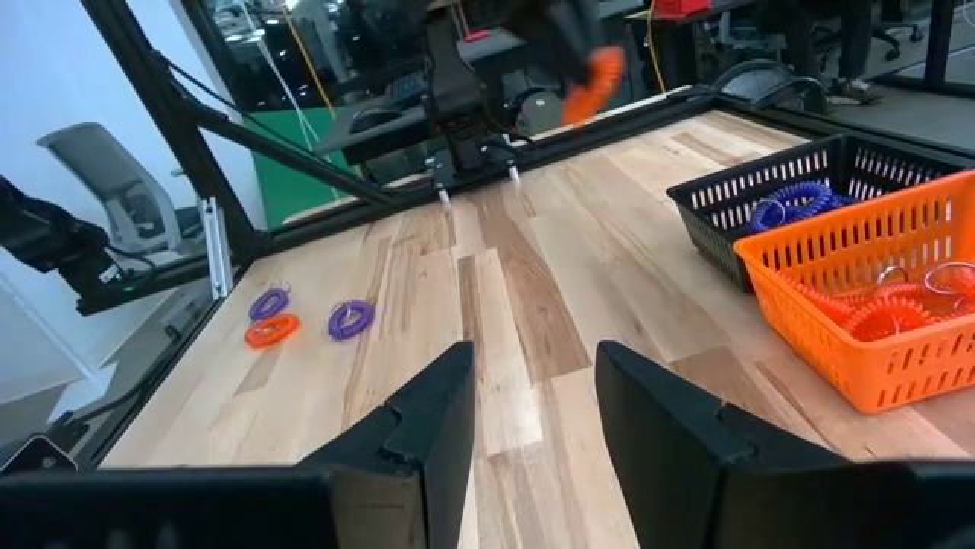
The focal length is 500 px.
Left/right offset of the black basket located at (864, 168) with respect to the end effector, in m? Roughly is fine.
right by 0.27 m

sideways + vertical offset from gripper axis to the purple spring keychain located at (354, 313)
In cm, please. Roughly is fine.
left by 15 cm, down by 15 cm

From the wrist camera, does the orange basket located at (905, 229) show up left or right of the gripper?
right

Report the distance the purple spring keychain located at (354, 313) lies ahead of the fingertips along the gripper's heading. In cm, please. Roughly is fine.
36 cm

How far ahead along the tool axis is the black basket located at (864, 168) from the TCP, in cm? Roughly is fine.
29 cm

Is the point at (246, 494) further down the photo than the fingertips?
yes

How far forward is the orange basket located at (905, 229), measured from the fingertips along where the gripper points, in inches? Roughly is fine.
8 in

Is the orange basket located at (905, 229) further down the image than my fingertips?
no

